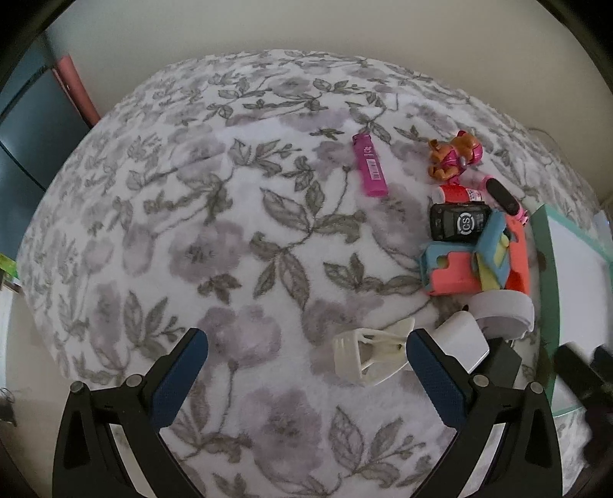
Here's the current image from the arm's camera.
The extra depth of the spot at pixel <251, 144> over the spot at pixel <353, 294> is 0.056 m.
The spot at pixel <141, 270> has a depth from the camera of 0.184 m.
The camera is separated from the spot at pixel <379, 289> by 0.170 m.
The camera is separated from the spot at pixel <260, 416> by 0.139 m.
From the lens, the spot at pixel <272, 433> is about 0.134 m away.
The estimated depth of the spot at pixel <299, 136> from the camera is 0.231 m.
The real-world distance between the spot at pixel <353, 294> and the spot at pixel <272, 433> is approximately 0.120 m.
